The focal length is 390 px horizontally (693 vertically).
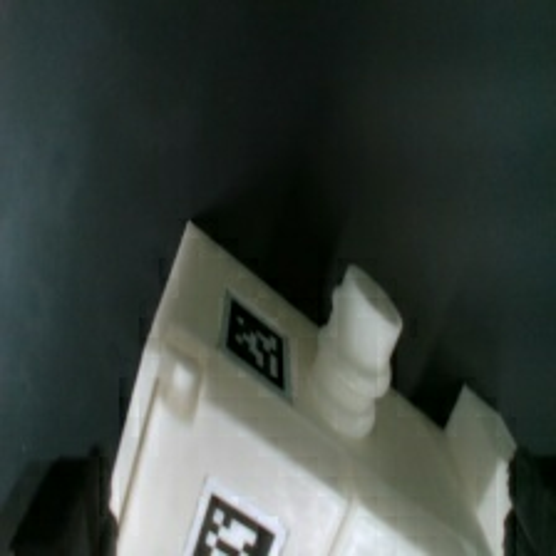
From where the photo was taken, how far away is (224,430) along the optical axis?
10.5 cm

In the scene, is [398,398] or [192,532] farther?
[398,398]

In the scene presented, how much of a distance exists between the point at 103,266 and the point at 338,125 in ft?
0.308

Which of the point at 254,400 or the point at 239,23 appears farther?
the point at 239,23

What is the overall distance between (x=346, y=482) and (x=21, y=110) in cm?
13.0

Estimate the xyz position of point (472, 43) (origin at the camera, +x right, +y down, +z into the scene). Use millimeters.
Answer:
(67, -46, 138)

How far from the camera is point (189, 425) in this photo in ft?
0.342

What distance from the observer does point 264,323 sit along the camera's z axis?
0.135 meters

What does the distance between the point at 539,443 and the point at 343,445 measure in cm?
11.2

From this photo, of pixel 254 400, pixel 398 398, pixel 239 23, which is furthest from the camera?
pixel 398 398

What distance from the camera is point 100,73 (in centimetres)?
13.6

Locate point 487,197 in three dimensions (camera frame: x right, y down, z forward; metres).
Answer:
(0.078, -0.016, 0.150)

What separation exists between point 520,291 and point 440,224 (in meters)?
0.039

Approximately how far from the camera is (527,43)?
0.139 m

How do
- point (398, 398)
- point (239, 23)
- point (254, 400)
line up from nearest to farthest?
point (254, 400), point (239, 23), point (398, 398)

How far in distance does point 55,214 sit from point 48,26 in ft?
0.123

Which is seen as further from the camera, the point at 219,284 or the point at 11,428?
the point at 11,428

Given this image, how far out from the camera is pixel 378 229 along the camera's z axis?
0.151 meters

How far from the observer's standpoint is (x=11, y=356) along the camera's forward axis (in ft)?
0.514

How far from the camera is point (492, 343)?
16.3cm

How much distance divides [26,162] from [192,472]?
0.092 m

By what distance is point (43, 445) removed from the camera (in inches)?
6.54

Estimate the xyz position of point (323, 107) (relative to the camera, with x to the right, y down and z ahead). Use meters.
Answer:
(0.015, -0.034, 0.141)
